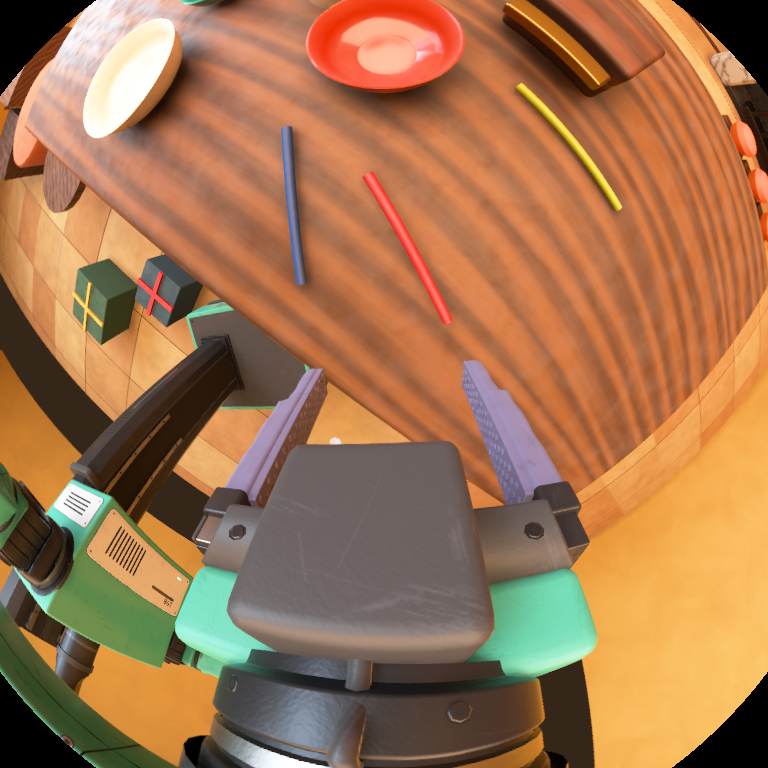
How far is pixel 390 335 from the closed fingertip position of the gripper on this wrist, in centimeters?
16.8

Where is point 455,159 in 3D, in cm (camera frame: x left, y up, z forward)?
(-7.2, 22.6, 22.4)

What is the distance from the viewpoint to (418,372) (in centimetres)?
35.1

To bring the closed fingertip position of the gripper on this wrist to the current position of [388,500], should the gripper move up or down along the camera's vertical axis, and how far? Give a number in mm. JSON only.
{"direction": "down", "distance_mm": 20}

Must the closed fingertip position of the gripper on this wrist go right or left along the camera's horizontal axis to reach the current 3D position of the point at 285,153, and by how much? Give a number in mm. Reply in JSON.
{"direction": "left", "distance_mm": 105}

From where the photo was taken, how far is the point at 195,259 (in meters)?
0.284

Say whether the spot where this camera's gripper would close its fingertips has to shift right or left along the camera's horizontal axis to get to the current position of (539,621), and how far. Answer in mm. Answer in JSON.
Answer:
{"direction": "right", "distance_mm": 21}

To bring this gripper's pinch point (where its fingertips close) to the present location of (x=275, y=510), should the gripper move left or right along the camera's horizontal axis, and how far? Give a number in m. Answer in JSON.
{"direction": "left", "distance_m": 0.021}

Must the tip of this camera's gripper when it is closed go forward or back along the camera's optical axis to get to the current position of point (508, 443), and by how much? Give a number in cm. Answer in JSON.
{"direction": "back", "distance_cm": 7.4}

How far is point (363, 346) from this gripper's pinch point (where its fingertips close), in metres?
0.176

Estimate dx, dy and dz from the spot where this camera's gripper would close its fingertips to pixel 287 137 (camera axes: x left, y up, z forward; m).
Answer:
(0.103, 0.246, 0.038)

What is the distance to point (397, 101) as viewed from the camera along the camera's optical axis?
7.56 inches

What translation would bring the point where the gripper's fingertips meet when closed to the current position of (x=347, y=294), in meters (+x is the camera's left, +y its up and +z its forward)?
(0.046, 0.094, 0.138)

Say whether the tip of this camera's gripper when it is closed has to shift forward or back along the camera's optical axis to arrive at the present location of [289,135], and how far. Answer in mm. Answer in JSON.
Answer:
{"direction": "forward", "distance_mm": 38}

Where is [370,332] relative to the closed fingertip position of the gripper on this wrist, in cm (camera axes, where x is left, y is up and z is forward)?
(2.1, 5.5, 15.9)

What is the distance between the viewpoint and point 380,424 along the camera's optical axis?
131.2 cm

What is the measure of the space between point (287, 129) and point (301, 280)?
0.171 metres

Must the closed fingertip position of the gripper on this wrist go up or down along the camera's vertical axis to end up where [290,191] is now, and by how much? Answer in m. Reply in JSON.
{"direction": "up", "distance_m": 0.192}
